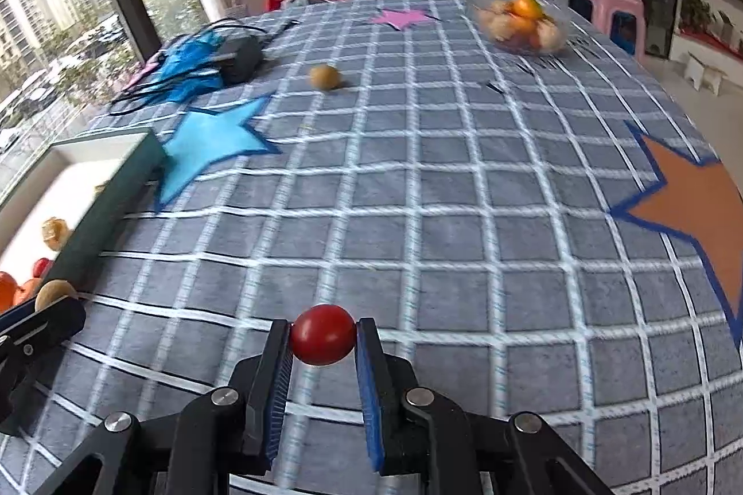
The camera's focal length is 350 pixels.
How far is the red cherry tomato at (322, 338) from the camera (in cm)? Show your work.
Actual size ≈ 2.1 cm
Endpoints: (321, 366), (325, 304)
Size in pixels = √((325 − 321)² + (366 − 304)²) = 62 px
Distance from the camera = focal length × actual size / size in pixels = 350 × 2.1 / 62 = 11.9 cm
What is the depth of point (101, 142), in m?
0.316
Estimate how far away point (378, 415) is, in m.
0.074
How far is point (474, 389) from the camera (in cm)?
13.1
